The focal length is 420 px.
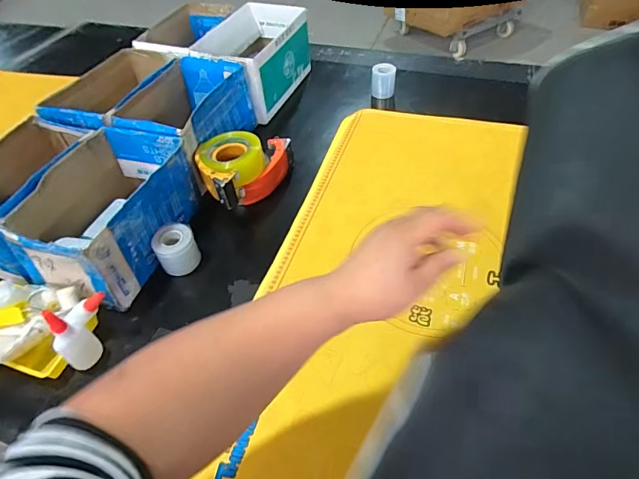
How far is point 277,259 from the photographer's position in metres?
0.657

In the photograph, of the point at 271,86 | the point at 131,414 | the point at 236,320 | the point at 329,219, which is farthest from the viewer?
the point at 271,86

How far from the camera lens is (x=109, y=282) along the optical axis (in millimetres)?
631

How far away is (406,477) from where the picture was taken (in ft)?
1.257

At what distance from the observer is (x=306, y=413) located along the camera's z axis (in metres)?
0.509

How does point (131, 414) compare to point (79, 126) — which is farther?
point (79, 126)

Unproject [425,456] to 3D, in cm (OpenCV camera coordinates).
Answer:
(9.8, 20.0, 38.8)

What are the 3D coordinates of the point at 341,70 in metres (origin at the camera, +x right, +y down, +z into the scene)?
(0.064, -0.483, 1.184)

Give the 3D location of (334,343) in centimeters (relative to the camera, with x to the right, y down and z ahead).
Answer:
(2.0, 13.9, 56.2)

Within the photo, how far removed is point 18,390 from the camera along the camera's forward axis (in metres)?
0.619

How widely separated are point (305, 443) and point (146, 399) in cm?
25.5

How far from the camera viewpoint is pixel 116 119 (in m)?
0.786

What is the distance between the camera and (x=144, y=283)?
70.9cm

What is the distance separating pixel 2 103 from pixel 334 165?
2.974 feet

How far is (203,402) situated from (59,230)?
58.2 centimetres

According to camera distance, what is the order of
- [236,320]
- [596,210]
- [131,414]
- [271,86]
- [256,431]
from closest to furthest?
[131,414], [236,320], [256,431], [596,210], [271,86]

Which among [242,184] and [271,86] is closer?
[242,184]

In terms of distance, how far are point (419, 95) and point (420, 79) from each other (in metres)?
0.038

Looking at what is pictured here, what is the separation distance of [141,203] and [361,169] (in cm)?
39.2

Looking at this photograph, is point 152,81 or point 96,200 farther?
point 152,81

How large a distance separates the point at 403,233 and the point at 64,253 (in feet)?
1.573

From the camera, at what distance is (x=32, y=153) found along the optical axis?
2.690 feet

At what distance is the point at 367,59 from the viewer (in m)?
1.220
